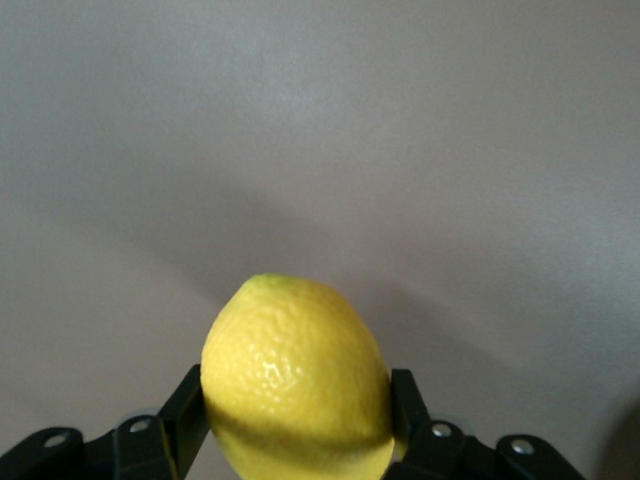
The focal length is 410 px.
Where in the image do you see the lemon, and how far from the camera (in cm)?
(295, 383), 12.3 cm

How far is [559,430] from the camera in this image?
0.25 m

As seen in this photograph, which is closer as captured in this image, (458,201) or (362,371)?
(362,371)

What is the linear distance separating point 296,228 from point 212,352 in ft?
0.43

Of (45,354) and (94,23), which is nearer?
(94,23)

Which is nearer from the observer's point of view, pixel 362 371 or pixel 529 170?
pixel 362 371

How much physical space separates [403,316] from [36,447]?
7.72 inches

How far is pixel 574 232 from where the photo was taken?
0.752ft

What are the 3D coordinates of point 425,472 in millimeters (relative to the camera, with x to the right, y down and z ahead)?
(23, 50, 88)

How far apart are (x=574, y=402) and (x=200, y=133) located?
0.28 m

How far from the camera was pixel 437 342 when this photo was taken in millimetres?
254

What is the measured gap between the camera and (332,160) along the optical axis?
0.25 m

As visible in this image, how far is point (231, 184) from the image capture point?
262mm

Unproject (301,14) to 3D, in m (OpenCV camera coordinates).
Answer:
(-0.010, -0.131, 0.238)

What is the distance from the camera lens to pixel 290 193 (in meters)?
0.26

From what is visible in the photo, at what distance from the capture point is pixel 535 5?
0.21 metres

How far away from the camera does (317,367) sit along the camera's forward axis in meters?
0.13

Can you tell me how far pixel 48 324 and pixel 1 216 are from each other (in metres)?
0.08
